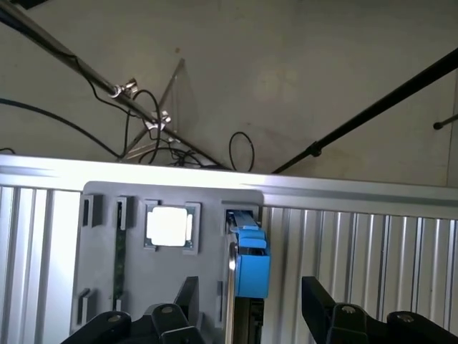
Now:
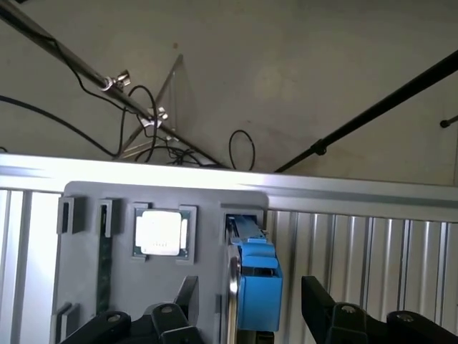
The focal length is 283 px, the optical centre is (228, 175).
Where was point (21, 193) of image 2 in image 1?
[45, 191]
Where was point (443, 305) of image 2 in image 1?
[418, 291]
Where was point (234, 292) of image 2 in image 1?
[232, 269]
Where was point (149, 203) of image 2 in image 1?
[158, 201]
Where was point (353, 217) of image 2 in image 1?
[340, 213]
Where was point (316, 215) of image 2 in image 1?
[307, 211]
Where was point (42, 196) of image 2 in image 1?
[64, 193]
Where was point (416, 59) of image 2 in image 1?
[411, 64]
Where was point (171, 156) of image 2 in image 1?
[173, 157]
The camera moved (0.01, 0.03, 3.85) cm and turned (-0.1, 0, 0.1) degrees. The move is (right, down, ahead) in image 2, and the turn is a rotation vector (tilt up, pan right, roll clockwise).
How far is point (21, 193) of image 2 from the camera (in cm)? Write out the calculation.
Same point in image 1: (45, 191)
Lens distortion: small
With the camera's turn undone = (45, 191) rotated by (0.1, 0, -0.1) degrees = (45, 191)
Shift in x = 45 - 21 = 24 px
Pixels from centre = 45 - 228 = -183 px
Depth = (focal length * move right - pixels from centre * move ahead) / shift = (283 * 0.01 - (-183) * 3.85) / 24 = (2.83 - (-704.55)) / 24 = 707.38 / 24 = 29.5 cm
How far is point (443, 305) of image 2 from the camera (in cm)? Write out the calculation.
Same point in image 1: (418, 291)
Lens distortion: small
With the camera's turn undone = (418, 291) rotated by (0.1, 0, -0.1) degrees = (418, 290)
Shift in x = 418 - 443 = -25 px
Pixels from centre = 418 - 228 = 190 px
Depth = (focal length * move right - pixels from centre * move ahead) / shift = (283 * 0.01 - 190 * 3.85) / (-25) = (2.83 - 731.5) / (-25) = -728.67 / (-25) = 29.1 cm
